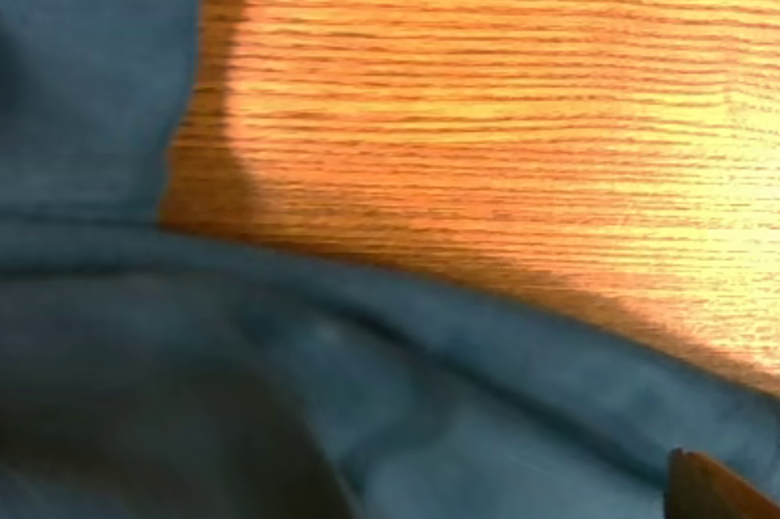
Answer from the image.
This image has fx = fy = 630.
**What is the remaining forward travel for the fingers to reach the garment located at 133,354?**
5.0 cm

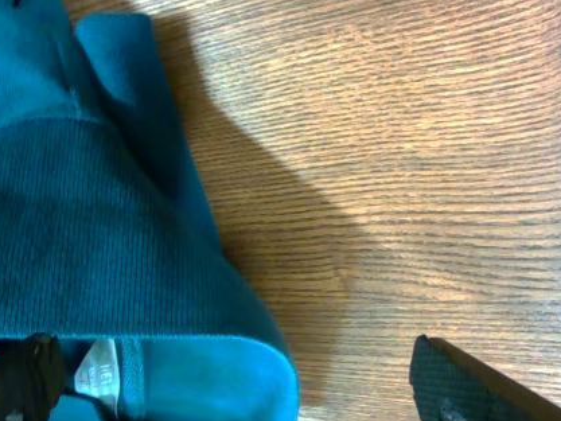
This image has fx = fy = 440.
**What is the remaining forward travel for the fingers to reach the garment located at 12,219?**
4.4 cm

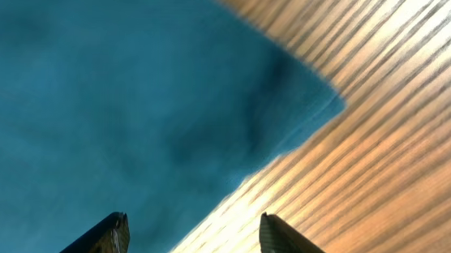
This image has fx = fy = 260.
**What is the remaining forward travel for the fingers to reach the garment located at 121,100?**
3.7 cm

